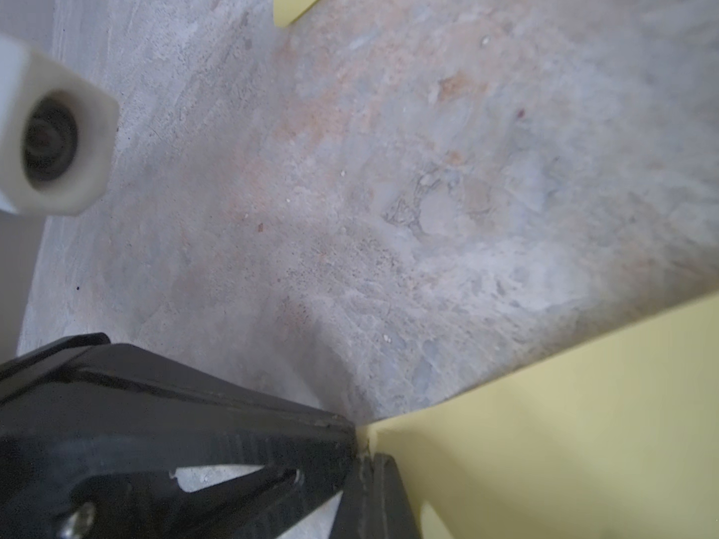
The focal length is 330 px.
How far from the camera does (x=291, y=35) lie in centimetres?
14.0

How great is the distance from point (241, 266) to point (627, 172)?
137 millimetres

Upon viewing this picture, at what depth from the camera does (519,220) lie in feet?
0.26

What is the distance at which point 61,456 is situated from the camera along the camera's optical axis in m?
0.07

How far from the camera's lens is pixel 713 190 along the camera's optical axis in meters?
0.06

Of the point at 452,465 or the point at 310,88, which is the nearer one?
the point at 452,465

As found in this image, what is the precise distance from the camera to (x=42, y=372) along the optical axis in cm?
9.0

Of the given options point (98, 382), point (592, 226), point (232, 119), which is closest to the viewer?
point (592, 226)

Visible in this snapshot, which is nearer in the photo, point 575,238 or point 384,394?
point 575,238

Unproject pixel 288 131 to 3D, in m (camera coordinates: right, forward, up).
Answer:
(-0.028, 0.137, 0.051)

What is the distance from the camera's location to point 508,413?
0.08 metres

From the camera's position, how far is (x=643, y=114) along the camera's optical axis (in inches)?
2.62

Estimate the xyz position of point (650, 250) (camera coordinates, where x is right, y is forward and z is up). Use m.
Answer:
(0.058, 0.064, 0.003)

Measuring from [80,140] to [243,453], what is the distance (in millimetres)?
84

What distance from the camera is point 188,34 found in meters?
0.20

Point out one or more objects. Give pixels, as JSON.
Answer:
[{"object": "paper", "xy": [632, 430]}]

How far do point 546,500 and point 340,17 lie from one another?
0.15m

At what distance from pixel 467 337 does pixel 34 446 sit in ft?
0.32
